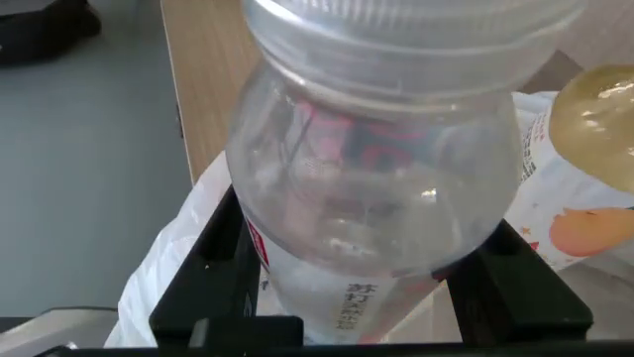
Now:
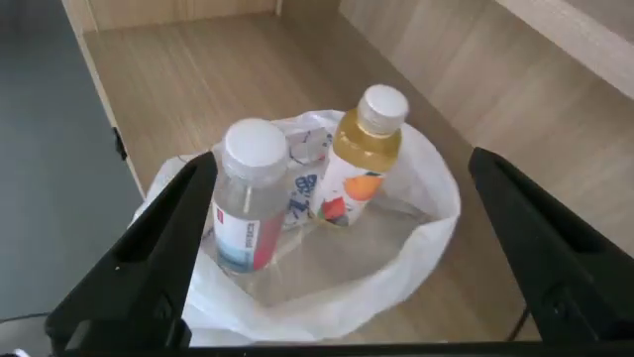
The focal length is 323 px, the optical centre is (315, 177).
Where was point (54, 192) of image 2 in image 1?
[134, 180]
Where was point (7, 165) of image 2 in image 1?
[99, 149]
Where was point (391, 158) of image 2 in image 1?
out of view
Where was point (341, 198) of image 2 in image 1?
[532, 246]
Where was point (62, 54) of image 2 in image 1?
[162, 49]
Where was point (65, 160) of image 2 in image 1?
[148, 149]
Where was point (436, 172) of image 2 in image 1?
out of view
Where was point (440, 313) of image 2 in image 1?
out of view
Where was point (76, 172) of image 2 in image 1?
[156, 162]
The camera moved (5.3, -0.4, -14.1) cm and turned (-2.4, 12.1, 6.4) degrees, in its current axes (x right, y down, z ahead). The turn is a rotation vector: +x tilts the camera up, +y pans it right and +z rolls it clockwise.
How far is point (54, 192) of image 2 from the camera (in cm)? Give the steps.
Same point in image 1: (134, 180)
Lens distortion: small
Corrected for the turn = (134, 180) rotated by (2.4, -12.1, -6.4) degrees = (32, 193)
Parallax in x = 32 - 54 = -22 px
Pixels from centre = 32 - 315 = -283 px
Depth = (focal length * move right - pixels from centre * move ahead) / parallax = (323 * 5.3 - (-283) * (-14.1)) / (-22) = (1711.9 - 3990.3) / (-22) = -2278.4 / (-22) = 103.6 cm
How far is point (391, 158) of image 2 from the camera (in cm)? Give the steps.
Same point in image 1: out of view, so can't triangulate
Depth ~ 28.3 cm
